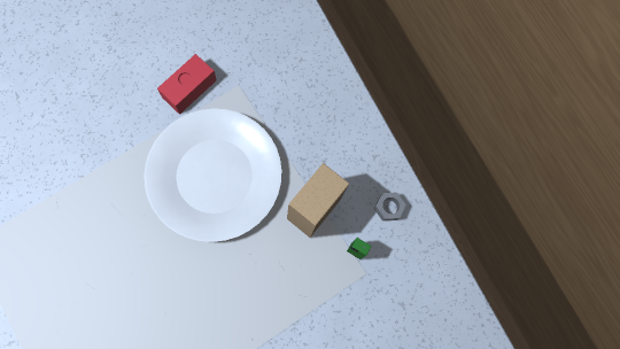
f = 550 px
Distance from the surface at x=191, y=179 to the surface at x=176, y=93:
4 inches
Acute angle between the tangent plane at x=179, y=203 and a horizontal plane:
24 degrees
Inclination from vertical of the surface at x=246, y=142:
65 degrees
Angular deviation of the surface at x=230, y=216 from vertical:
66 degrees
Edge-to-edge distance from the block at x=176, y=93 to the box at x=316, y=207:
8 inches
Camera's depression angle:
75 degrees
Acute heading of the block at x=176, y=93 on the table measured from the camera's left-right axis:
47 degrees
